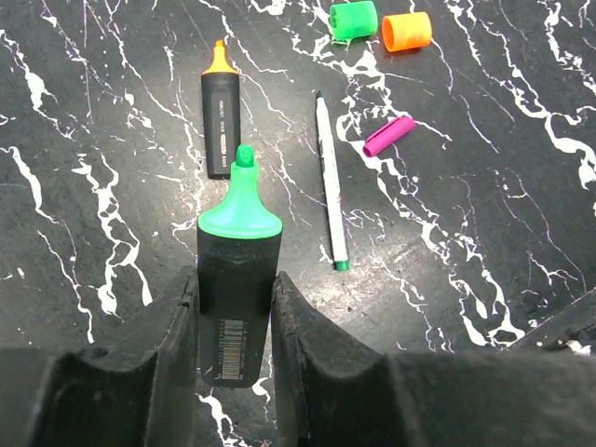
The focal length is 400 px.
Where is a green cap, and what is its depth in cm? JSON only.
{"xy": [363, 25], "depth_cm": 29.9}
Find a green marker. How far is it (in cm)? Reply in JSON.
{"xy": [239, 230], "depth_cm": 12.4}
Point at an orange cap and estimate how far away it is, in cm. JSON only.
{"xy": [407, 32], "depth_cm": 29.8}
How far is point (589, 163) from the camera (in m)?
0.317
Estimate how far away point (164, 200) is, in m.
0.293
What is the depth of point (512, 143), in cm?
31.4
